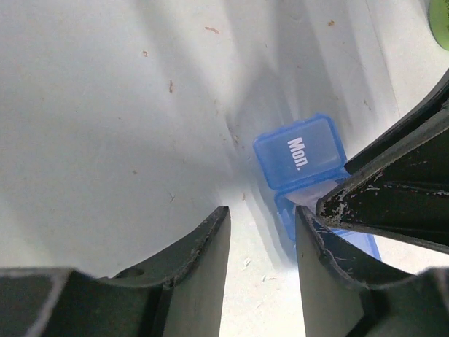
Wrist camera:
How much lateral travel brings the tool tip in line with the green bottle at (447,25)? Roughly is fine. 14 centimeters to the right.
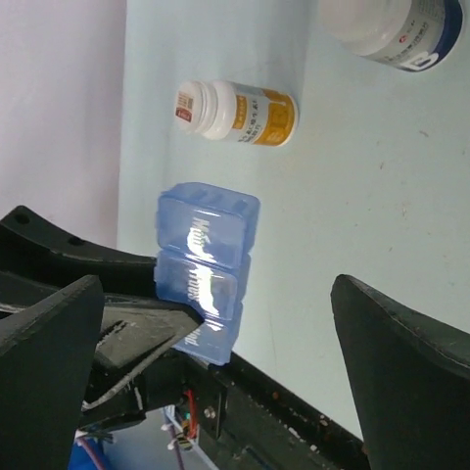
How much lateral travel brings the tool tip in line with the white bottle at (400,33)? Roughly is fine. 10 centimeters to the right.
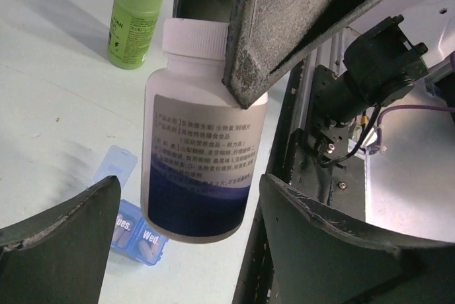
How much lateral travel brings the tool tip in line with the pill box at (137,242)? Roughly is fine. 4 centimeters to the left.
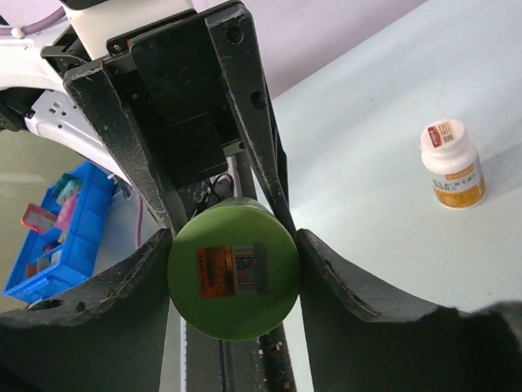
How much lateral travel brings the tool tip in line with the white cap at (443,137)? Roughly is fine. 20 centimeters to the right.
